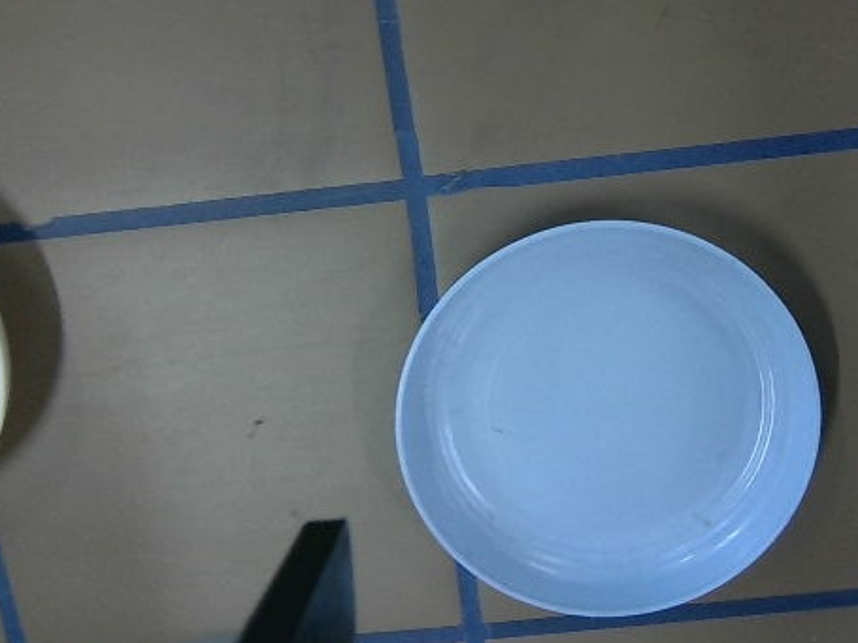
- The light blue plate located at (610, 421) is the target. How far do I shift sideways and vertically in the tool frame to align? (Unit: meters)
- Right: 0.02m; down: 0.07m.
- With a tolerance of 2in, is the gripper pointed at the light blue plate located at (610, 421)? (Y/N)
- N.
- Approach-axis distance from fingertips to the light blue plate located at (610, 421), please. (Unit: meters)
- About 0.26m.
